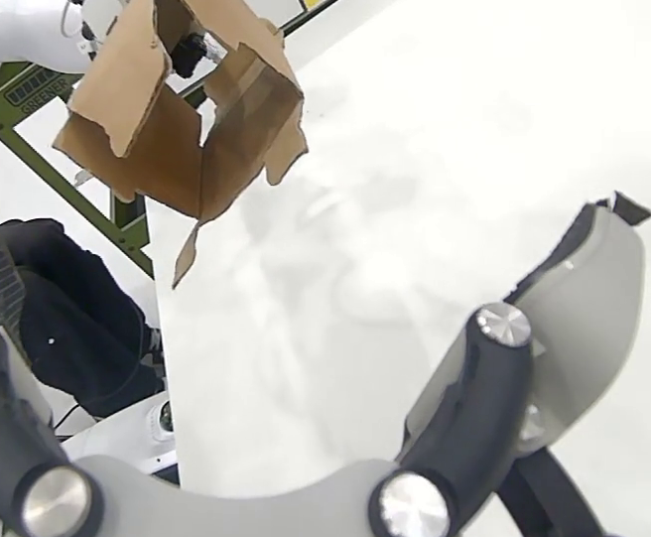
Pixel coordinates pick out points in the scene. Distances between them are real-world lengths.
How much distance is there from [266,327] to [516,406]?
354 mm

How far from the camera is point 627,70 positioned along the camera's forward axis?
39.0cm

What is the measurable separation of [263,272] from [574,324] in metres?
0.382

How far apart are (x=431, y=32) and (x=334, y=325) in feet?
1.171

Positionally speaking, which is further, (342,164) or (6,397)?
(342,164)

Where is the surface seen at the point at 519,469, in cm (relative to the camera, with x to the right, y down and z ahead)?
(3.2, 3.4, 9.1)

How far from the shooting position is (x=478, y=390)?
80 millimetres

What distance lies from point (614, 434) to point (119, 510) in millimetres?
291

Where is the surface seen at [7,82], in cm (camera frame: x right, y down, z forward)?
(-45.1, -25.5, 57.9)

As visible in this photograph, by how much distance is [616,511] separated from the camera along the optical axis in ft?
0.888

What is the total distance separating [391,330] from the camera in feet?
1.222

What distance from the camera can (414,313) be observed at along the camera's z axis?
371 millimetres

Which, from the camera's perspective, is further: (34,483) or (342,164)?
(342,164)

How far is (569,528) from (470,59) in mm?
477

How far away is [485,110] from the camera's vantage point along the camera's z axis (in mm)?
436

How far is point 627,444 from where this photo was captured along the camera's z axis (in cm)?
28.2

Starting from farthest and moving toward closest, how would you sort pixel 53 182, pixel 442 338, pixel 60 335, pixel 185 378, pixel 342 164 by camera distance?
pixel 60 335
pixel 53 182
pixel 342 164
pixel 185 378
pixel 442 338

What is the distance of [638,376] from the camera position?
0.295m

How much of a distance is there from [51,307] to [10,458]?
2.708 feet

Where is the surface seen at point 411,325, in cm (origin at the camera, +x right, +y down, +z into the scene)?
(5.7, 4.0, 36.7)

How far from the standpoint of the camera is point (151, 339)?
1.089 m

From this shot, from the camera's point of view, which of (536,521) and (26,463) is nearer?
(26,463)

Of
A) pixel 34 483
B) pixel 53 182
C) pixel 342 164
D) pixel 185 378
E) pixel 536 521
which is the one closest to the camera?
pixel 34 483
